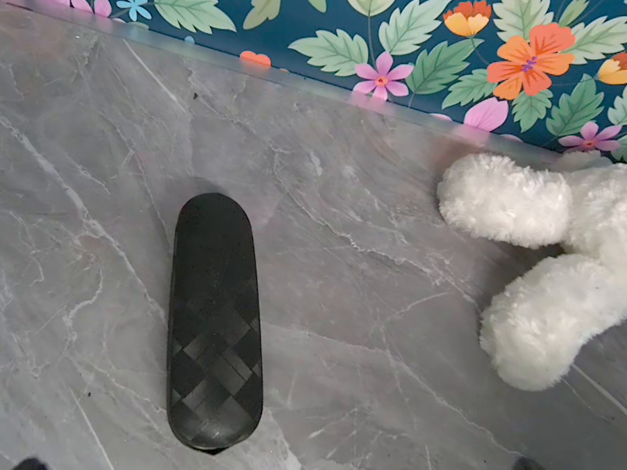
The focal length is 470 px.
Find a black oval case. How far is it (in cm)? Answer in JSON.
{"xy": [214, 319], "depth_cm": 30.3}
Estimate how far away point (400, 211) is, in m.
0.424
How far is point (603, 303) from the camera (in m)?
0.340
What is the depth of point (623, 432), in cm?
37.6
